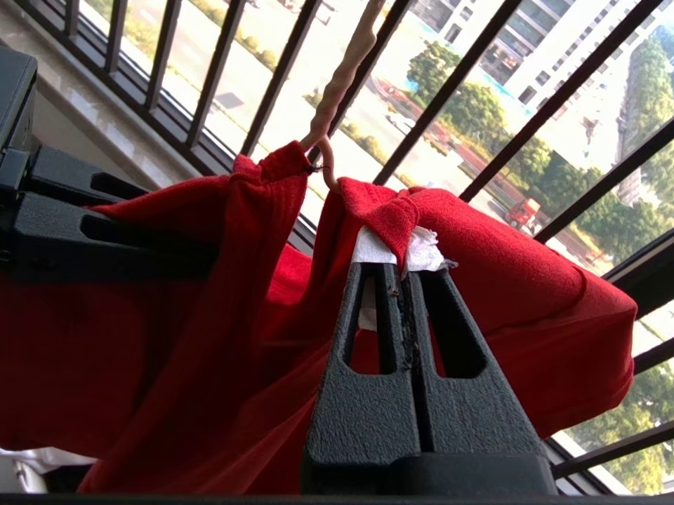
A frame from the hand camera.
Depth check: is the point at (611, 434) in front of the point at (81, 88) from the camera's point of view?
yes

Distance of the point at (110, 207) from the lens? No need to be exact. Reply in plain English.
Looks like 7 in.

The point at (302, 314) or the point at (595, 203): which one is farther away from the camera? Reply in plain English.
The point at (595, 203) is farther.

